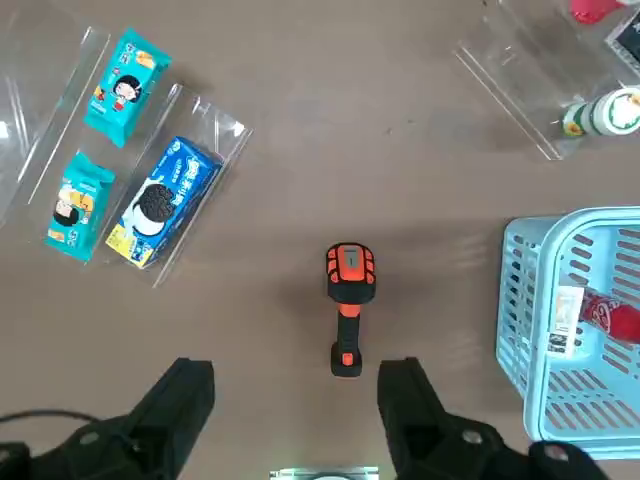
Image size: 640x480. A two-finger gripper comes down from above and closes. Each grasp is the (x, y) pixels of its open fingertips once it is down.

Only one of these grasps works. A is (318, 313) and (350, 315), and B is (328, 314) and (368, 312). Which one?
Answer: B

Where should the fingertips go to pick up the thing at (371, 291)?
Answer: [[331, 311], [365, 311]]

